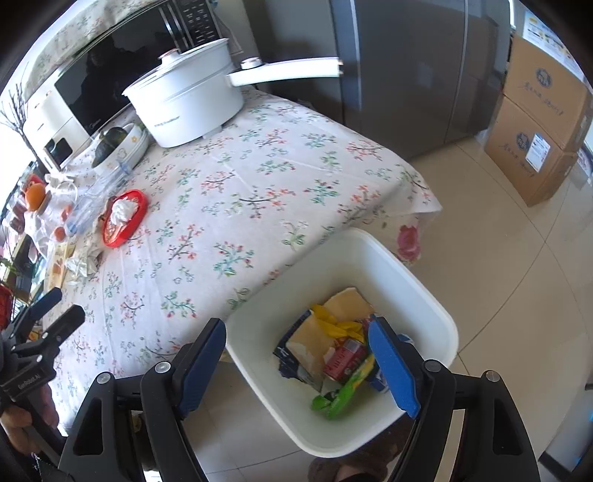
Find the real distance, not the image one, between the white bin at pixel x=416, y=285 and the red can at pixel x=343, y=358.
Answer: Around 8.4 in, point to point.
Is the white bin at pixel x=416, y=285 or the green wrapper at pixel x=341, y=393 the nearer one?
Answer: the white bin
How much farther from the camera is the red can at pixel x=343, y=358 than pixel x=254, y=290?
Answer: That's about 6.1 in.
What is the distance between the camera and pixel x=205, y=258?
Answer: 9.7 in from the camera.
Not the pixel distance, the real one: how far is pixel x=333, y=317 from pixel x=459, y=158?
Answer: approx 30.6 in
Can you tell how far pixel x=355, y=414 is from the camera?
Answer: The camera is 10.6 in from pixel x=355, y=414.
